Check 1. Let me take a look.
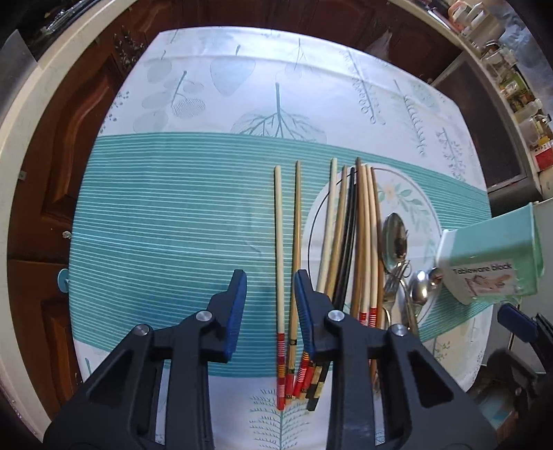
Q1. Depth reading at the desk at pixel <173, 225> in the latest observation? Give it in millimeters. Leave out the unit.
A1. 198

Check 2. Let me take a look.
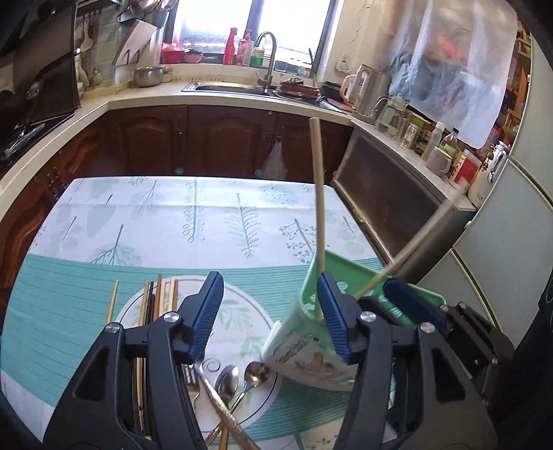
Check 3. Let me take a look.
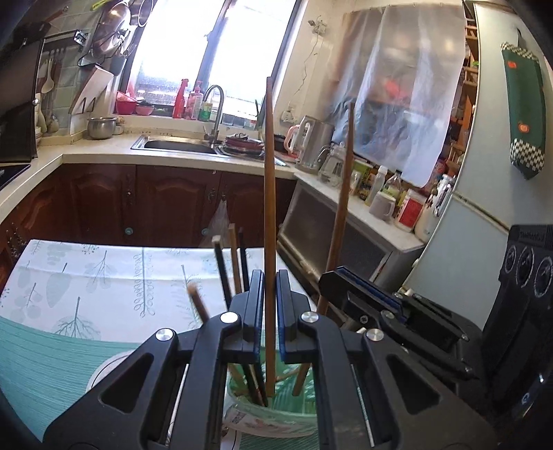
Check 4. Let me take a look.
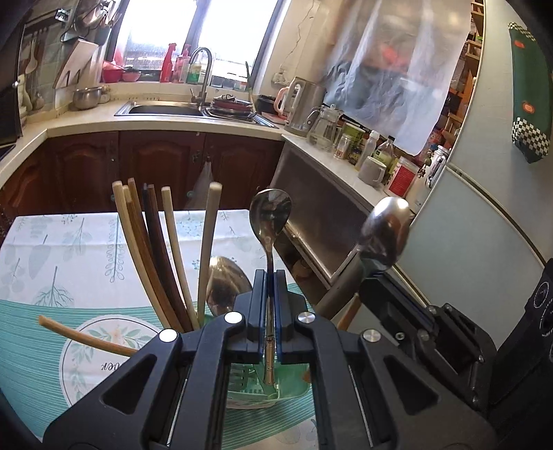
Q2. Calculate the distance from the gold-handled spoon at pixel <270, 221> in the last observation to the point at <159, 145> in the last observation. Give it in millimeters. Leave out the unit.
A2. 848

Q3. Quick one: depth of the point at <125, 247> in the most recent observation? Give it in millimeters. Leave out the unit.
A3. 340

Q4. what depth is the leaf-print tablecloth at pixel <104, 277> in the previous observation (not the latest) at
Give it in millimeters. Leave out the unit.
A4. 306

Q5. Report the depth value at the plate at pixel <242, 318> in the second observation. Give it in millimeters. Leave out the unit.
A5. 240

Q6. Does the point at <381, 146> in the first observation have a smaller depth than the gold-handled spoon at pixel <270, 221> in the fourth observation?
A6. no

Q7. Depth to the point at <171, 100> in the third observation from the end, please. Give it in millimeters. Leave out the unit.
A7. 682

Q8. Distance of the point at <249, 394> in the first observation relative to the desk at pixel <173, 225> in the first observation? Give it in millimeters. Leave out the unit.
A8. 192

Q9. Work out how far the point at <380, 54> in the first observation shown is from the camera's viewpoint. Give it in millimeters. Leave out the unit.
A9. 615

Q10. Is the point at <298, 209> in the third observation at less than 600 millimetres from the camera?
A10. no

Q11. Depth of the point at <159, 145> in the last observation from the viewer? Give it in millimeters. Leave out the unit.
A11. 764

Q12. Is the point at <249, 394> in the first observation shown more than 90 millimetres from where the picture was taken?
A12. yes

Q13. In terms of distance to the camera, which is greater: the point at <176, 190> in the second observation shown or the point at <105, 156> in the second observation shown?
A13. point at <105, 156> in the second observation shown

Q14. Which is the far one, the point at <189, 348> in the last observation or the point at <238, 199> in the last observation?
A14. point at <238, 199> in the last observation

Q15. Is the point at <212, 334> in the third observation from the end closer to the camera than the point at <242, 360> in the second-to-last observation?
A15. no

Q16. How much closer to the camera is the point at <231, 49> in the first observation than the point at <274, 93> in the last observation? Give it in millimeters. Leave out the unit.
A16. 1211

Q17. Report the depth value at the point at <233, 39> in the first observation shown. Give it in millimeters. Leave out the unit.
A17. 278

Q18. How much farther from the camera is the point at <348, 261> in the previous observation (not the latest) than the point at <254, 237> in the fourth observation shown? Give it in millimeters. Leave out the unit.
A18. 297

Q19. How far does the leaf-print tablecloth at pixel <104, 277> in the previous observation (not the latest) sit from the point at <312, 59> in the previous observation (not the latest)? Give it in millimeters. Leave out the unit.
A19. 1977

